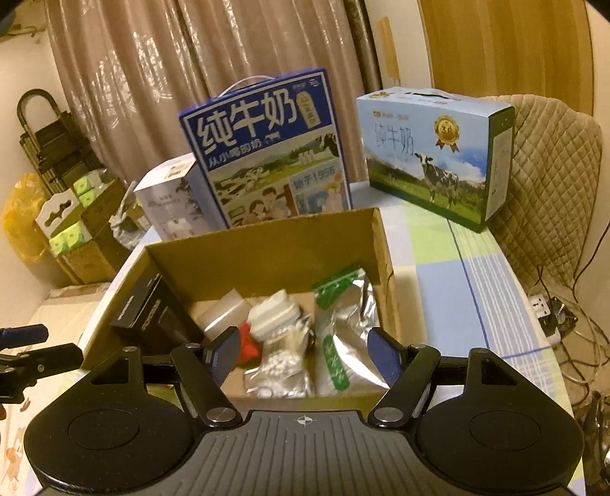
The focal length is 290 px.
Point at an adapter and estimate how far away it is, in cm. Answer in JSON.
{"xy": [273, 311], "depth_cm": 34.7}
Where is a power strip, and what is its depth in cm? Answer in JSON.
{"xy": [545, 309], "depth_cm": 48.2}
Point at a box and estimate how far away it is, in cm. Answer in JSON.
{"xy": [267, 244], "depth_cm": 35.5}
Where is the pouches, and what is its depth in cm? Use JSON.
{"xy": [343, 324], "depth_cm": 31.2}
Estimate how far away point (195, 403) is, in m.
0.061
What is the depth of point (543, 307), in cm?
49.4
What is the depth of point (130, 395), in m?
0.057
